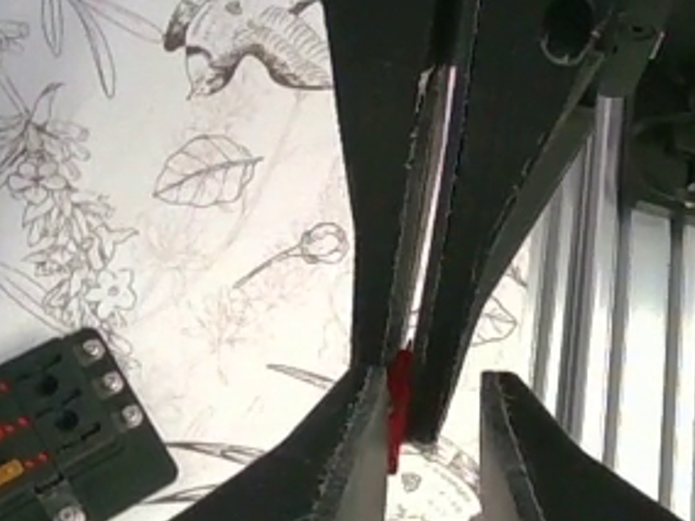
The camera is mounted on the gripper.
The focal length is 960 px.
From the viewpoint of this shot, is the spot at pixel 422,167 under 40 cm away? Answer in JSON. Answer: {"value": true}
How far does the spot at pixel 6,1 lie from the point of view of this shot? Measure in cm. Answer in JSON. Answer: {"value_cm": 43.5}
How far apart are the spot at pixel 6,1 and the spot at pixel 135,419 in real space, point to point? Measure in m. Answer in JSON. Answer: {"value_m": 0.196}
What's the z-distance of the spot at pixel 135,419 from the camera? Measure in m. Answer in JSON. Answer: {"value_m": 0.379}
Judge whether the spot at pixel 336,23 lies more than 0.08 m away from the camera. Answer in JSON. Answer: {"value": true}
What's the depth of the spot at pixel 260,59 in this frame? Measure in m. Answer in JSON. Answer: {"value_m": 0.454}
